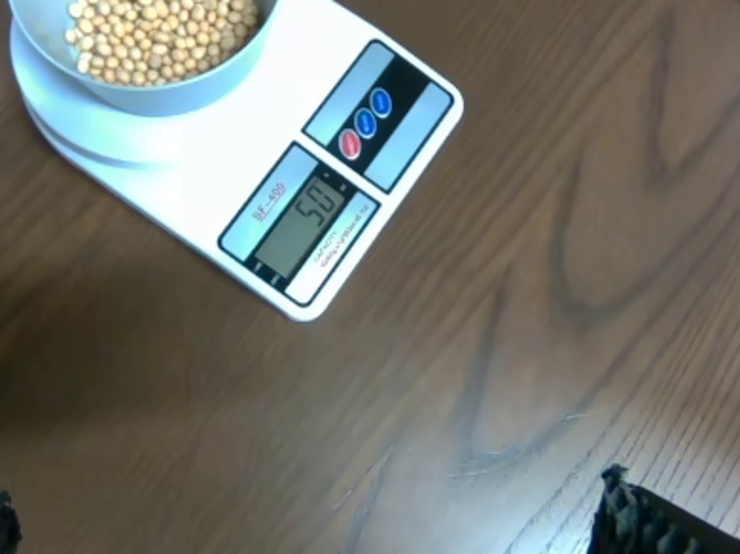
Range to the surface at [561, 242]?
34.1 centimeters
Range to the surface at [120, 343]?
29.6 centimeters
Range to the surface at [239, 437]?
29.3 centimeters
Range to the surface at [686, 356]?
33.4 centimeters
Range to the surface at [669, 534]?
8.0 centimeters
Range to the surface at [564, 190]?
34.8 centimeters
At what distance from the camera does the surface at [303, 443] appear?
29.7 centimeters
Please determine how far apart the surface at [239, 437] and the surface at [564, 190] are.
21.7 centimeters
